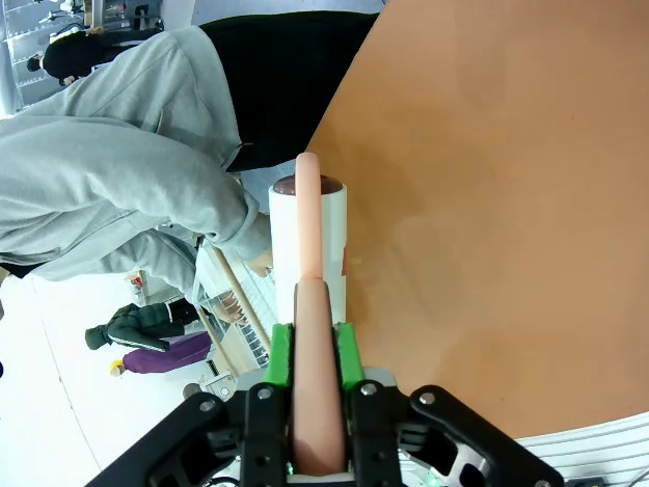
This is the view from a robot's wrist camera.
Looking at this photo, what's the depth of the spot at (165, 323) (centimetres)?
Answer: The depth is 343.8 cm.
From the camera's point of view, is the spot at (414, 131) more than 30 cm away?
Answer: yes
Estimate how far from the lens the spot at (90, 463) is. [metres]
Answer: Roughly 3.578 m.
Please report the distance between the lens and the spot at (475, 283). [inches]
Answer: The spot at (475, 283) sits about 17.8 in away.
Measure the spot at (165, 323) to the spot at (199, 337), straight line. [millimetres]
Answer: They're about 872 mm apart.
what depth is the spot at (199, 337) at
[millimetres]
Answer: 4237 mm from the camera.
